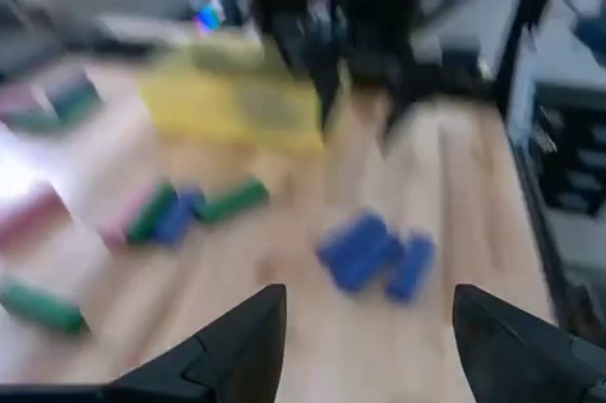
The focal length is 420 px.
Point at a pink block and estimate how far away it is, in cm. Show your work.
Pixel: (7, 228)
Edges: (12, 205), (29, 232)
Span in pixels = √((29 - 12)² + (232 - 205)²) = 32 px
Real span ≈ 2.9 cm
Depth = focal length × real span / span in pixels = 420 × 2.9 / 32 = 38.1 cm
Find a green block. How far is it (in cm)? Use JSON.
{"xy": [32, 304], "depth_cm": 30.7}
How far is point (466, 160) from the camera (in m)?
0.538
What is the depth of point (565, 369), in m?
0.065
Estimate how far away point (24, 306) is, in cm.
30.8
